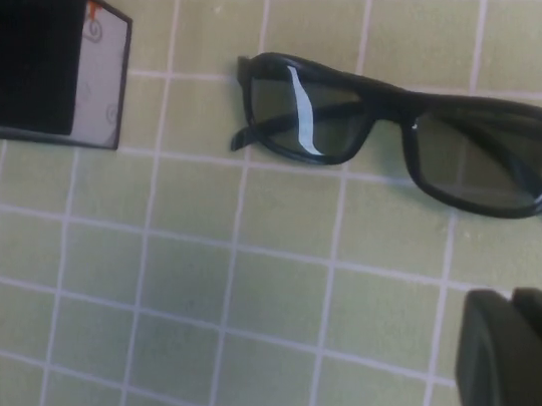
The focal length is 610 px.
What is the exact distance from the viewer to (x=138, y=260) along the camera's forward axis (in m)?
0.316

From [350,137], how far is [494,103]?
0.061 meters

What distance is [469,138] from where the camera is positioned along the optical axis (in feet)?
0.848

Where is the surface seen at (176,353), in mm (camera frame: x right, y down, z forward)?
(-48, 76, 304)

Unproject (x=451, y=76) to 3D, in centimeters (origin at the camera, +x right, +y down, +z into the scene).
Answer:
(7.9, -5.5, 27.0)

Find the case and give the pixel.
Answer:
(43, 58)

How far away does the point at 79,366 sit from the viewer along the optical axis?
32.3cm

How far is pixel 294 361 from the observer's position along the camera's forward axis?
281mm

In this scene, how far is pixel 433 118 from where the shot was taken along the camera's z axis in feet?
0.849

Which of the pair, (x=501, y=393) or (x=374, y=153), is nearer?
(x=501, y=393)

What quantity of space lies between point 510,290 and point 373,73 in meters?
0.113

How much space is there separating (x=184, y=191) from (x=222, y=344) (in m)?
0.079

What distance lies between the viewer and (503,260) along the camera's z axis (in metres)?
0.253

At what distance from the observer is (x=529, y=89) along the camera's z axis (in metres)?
0.257

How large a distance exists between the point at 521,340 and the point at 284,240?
0.655 feet

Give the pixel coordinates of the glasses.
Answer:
(410, 135)

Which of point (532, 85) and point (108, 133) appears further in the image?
point (108, 133)

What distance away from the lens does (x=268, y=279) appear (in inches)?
11.43
